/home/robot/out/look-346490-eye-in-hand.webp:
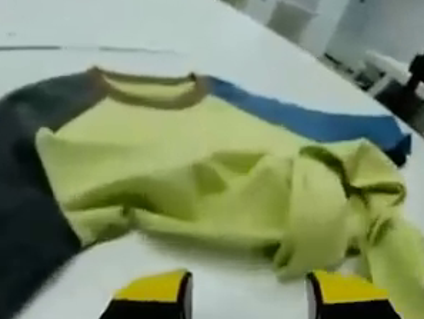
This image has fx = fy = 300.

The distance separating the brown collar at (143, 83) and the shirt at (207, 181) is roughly 16.2 centimetres.
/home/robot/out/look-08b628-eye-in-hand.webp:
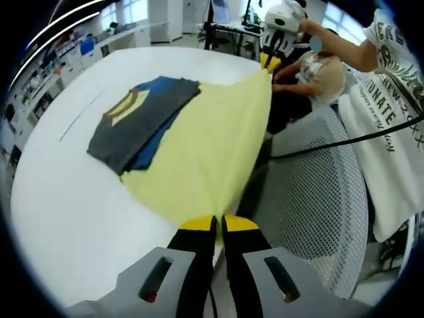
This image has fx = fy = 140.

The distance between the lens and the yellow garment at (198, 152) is 24.6 centimetres.
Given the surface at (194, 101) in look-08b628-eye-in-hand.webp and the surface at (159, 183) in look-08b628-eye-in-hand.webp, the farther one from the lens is the surface at (194, 101) in look-08b628-eye-in-hand.webp.
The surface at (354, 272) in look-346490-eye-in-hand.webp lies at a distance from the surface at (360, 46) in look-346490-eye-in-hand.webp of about 466.8 centimetres.
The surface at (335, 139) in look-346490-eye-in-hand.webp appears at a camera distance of 32.8 centimetres.
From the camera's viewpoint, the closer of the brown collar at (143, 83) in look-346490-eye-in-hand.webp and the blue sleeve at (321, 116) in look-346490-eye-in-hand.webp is the brown collar.
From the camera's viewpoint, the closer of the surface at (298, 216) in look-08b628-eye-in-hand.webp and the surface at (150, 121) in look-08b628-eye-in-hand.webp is the surface at (298, 216) in look-08b628-eye-in-hand.webp.
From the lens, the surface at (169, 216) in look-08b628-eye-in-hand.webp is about 19.9 centimetres away.
